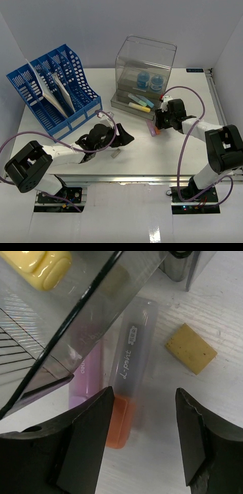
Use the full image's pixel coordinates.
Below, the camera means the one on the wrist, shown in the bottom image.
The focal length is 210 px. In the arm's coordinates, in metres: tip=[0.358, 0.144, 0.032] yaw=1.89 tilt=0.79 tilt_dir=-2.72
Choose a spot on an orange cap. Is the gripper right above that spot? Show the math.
Orange cap: pixel (122, 417)
Spot straight below the gripper: (147, 388)
Gap right in the picture ≈ -0.016 m
Gap up in the picture ≈ -0.019 m
Picture right, in the arm's axes = (cos(yaw), sin(yaw)) = (cos(1.89), sin(1.89)) = (-0.314, 0.949)
Picture up, in the arm's axes = (-sin(yaw), cos(yaw)) = (-0.949, -0.314)
Move = gap right × picture right + gap up × picture up = -0.016 × (-0.314, 0.949) + (-0.019) × (-0.949, -0.314) = (0.023, -0.009) m
Goal = tip + move = (0.358, 0.144) + (0.023, -0.009) = (0.381, 0.135) m
Length of the move = √(0.023² + (-0.009)²) = 0.025 m
Lined up (within 0.02 m)? 0.025 ≥ 0.02, so no
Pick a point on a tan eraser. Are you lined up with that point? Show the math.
Tan eraser: pixel (191, 349)
Spot straight below the gripper: (147, 388)
Gap right in the picture ≈ 0.034 m
Gap up in the picture ≈ 0.032 m
Picture right, in the arm's axes = (cos(yaw), sin(yaw)) = (cos(1.89), sin(1.89)) = (-0.314, 0.949)
Picture up, in the arm's axes = (-sin(yaw), cos(yaw)) = (-0.949, -0.314)
Move = gap right × picture right + gap up × picture up = 0.034 × (-0.314, 0.949) + 0.032 × (-0.949, -0.314) = (-0.041, 0.022) m
Goal = tip + move = (0.358, 0.144) + (-0.041, 0.022) = (0.317, 0.166) m
Length of the move = √((-0.041)² + 0.022²) = 0.047 m
Lined up (within 0.02 m)? 0.047 ≥ 0.02, so no
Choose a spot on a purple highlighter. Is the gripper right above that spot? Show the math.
Purple highlighter: pixel (86, 380)
Spot straight below the gripper: (147, 388)
Gap right in the picture ≈ -0.044 m
Gap up in the picture ≈ 0.007 m
Picture right, in the arm's axes = (cos(yaw), sin(yaw)) = (cos(1.89), sin(1.89)) = (-0.314, 0.949)
Picture up, in the arm's axes = (-sin(yaw), cos(yaw)) = (-0.949, -0.314)
Move = gap right × picture right + gap up × picture up = -0.044 × (-0.314, 0.949) + 0.007 × (-0.949, -0.314) = (0.007, -0.044) m
Goal = tip + move = (0.358, 0.144) + (0.007, -0.044) = (0.365, 0.100) m
Length of the move = √(0.007² + (-0.044)²) = 0.045 m
Lined up (within 0.02 m)? 0.045 ≥ 0.02, so no
